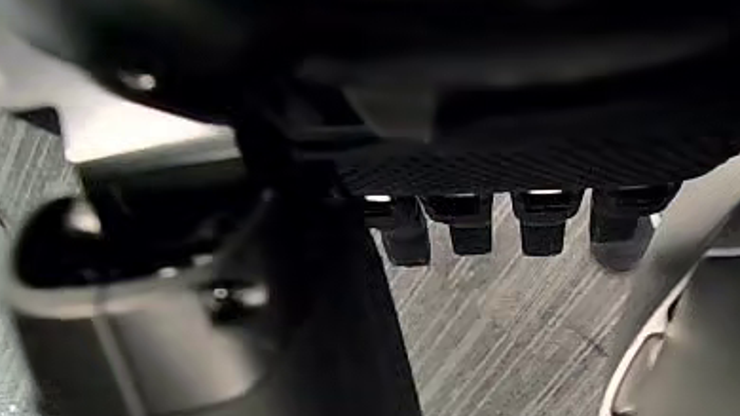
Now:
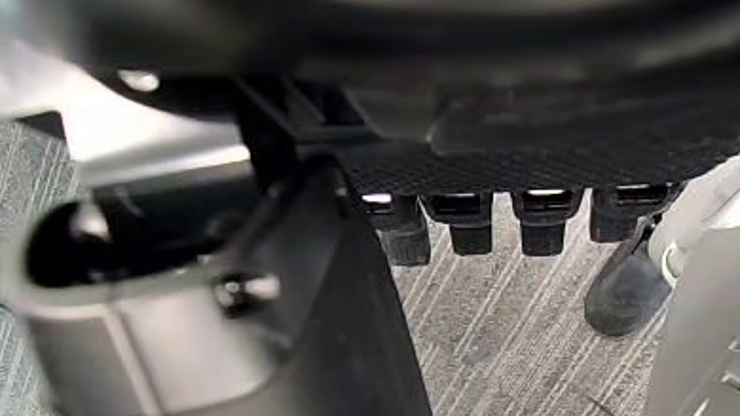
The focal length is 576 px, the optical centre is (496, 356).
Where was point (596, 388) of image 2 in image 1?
[592, 325]
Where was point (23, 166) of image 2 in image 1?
out of view
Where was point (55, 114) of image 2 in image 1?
on the gripper
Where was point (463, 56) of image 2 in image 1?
on the gripper
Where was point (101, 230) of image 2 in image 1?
on the gripper
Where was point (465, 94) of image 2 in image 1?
on the gripper
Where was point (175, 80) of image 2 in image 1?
on the gripper
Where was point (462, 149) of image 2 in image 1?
on the gripper
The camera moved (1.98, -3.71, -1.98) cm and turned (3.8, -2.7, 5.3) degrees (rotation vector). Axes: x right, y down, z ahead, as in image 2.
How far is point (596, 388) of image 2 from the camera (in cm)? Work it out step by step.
Same point in image 1: (592, 325)
Lens distortion: small
With the camera's turn undone = (592, 325) rotated by (-3.8, 2.7, -5.3) degrees = (618, 353)
Parallax in y = 353 - 388 = -35 px
Pixels from centre = 353 - 356 = -3 px
Depth = (focal length * move down - pixels from centre * move ahead) / parallax = (576 * (-3.71) - (-3) * (-1.98)) / (-35) = (-2136.96 - 5.94) / (-35) = -2142.9 / (-35) = 61.2 cm
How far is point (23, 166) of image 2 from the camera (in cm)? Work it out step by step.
Same point in image 1: out of view, so can't triangulate
Estimated depth ≈ 77.3 cm
